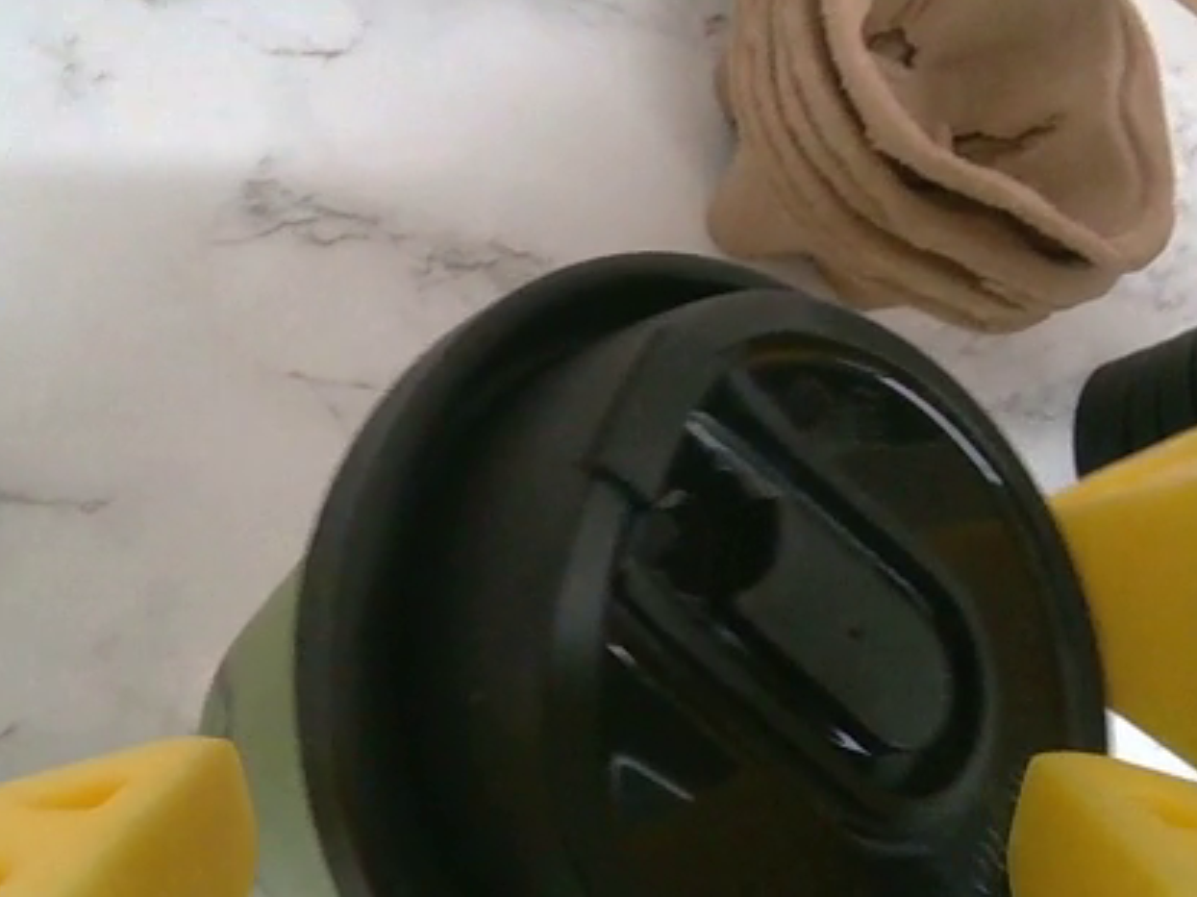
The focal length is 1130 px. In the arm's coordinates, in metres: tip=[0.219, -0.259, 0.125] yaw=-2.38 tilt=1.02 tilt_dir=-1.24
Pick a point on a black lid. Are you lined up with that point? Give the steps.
Black lid: at (696, 647)
Where the gripper would land if it went straight down: (636, 805)
Error right in the picture ≈ 0.002 m
Error up in the picture ≈ 0.013 m
Picture right, in the arm's axes = (cos(yaw), sin(yaw)) = (cos(-2.38), sin(-2.38)) = (-0.724, -0.690)
Picture up, in the arm's axes = (-sin(yaw), cos(yaw)) = (0.690, -0.724)
Move = error right × picture right + error up × picture up = 0.002 × (-0.724, -0.690) + 0.013 × (0.690, -0.724) = (0.008, -0.011) m
Target = tip + move = (0.219, -0.259) + (0.008, -0.011) = (0.227, -0.270) m
Length of the move = √(0.008² + (-0.011)²) = 0.014 m
Lined up (within 0.02 m)? 0.014 < 0.02, so yes
